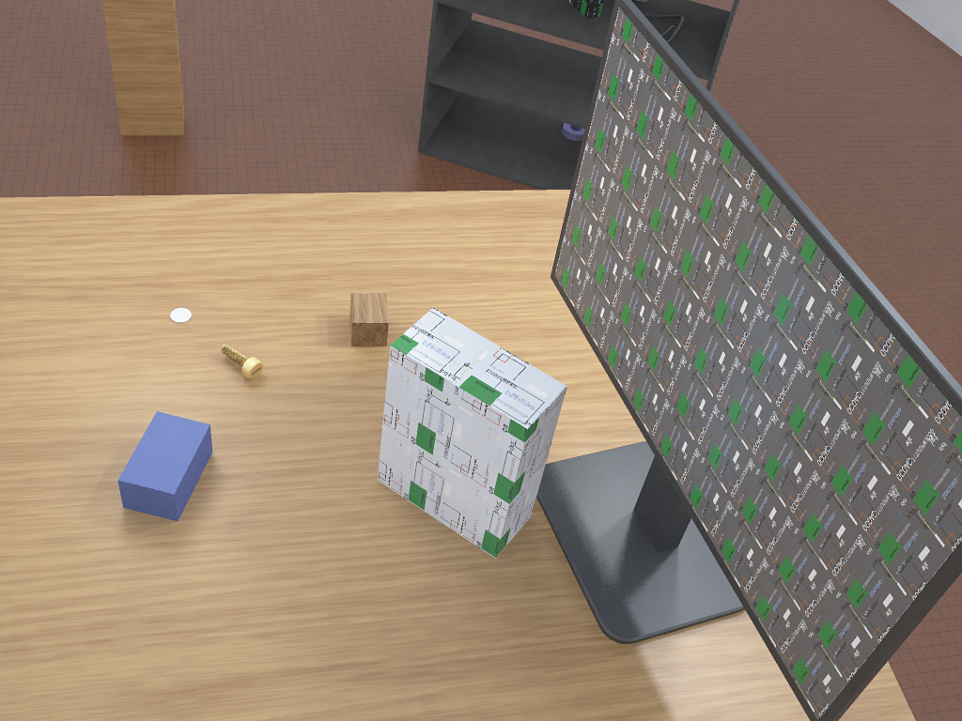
Depth order question: does the block at pixel (368, 319) come after the box at pixel (466, 430) going away from the camera?
(A) No (B) Yes
B
Depth order question: does the spot at pixel (657, 523) come after the monitor at pixel (743, 397) going away from the camera?
(A) No (B) Yes
B
Depth order question: does the spot at pixel (659, 394) come after the spot at pixel (110, 77) going away from the camera?
(A) Yes (B) No
B
Depth order question: does the spot at pixel (855, 208) come after the spot at pixel (441, 450) going away from the camera?
(A) No (B) Yes
B
the camera and the spot at pixel (197, 442) less than 50 cm apart?
(A) No (B) Yes
A
How far does the camera sit from the spot at pixel (230, 578)?
(A) 103.5 cm (B) 63.1 cm
A
What's the spatial distance between the box at pixel (466, 430) and the monitor at pixel (743, 397)?
(A) 13.0 cm (B) 25.4 cm
B
dist the spot at pixel (657, 523) to the spot at pixel (230, 578)?
(A) 42.4 cm (B) 19.6 cm
A
